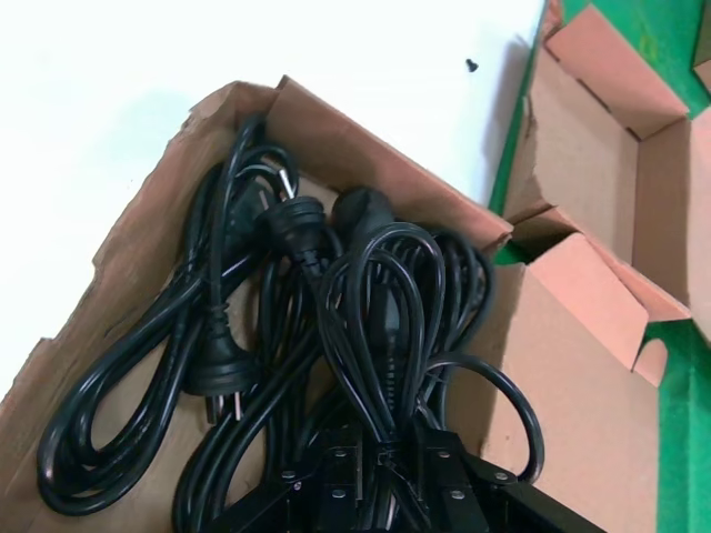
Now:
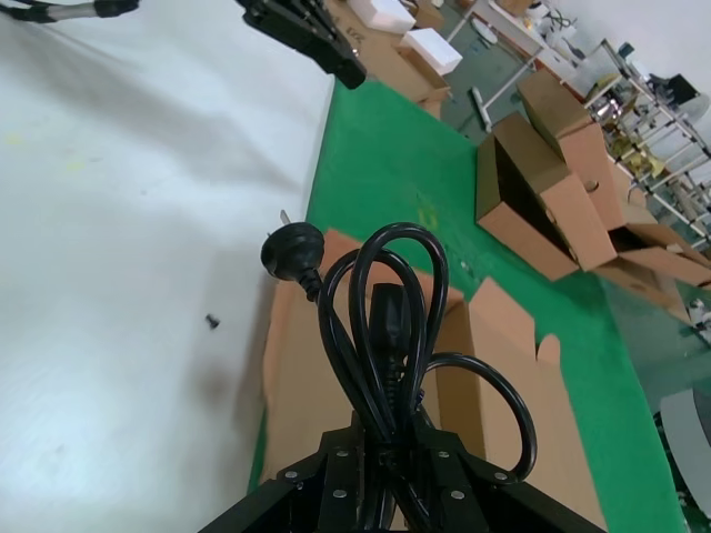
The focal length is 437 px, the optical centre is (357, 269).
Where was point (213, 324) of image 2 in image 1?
[472, 67]
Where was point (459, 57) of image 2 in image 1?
out of view
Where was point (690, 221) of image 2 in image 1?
out of view
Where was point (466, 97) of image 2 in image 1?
out of view
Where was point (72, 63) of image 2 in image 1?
out of view
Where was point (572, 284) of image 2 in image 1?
out of view
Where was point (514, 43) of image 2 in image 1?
out of view
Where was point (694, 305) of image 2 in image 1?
out of view
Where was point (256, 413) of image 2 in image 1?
[498, 149]
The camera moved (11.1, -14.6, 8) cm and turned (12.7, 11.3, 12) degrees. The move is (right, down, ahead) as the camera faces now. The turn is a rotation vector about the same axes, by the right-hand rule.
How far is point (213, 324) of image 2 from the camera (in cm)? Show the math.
Match in image 1: (472, 67)
Lens distortion: small
With the camera's turn undone = (472, 67) rotated by (-12.7, -11.3, -12) degrees = (348, 169)
Disparity in y = 169 - 324 = -155 px
Pixels from centre = 169 - 269 = -100 px
Depth = (focal length * move down - pixels from centre * move ahead) / disparity = (437 * (-14.6) - (-100) * 8) / (-155) = (-6380.2 - (-800)) / (-155) = -5580.2 / (-155) = 36.0 cm
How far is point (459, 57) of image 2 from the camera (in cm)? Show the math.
Match in image 1: out of view, so can't triangulate
Estimated depth ≈ 203.1 cm
